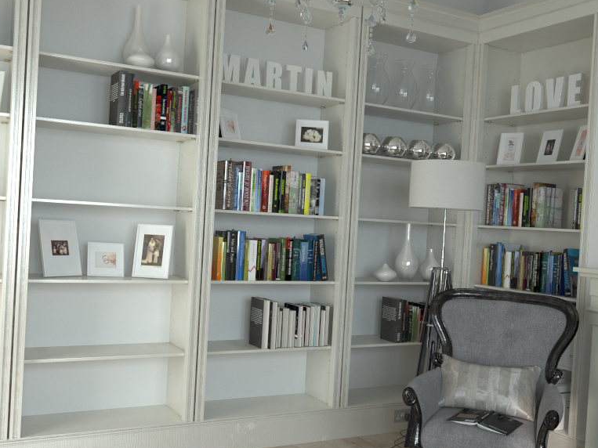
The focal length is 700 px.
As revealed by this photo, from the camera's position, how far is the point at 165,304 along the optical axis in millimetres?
4162

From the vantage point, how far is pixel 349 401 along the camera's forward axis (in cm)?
450

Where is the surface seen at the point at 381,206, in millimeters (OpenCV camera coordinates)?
(581, -124, 4921)

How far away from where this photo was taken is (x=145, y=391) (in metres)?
4.12

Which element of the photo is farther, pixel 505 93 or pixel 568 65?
pixel 505 93

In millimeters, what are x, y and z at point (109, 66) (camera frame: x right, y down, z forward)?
(-1004, -832, 3676)

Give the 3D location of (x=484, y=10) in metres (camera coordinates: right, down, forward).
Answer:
(1.42, -1.63, 5.34)

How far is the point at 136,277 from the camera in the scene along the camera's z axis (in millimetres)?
3876

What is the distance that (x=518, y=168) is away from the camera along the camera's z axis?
4646mm

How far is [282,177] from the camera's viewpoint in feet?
13.7

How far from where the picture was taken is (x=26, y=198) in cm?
340

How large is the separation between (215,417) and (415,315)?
1.54 metres

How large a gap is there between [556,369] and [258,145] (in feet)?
6.67

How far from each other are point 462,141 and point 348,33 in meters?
1.12

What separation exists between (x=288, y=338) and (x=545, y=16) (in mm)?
2530

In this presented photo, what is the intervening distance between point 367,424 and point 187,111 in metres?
2.26

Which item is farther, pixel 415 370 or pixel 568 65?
pixel 415 370

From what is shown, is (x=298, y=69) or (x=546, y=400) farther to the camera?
(x=298, y=69)

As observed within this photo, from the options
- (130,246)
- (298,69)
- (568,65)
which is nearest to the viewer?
(130,246)

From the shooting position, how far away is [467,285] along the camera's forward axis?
4785 millimetres

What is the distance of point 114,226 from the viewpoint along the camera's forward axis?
3993mm

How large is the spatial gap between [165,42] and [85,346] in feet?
5.79

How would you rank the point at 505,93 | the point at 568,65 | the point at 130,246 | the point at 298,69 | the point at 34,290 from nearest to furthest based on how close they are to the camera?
the point at 34,290, the point at 130,246, the point at 298,69, the point at 568,65, the point at 505,93
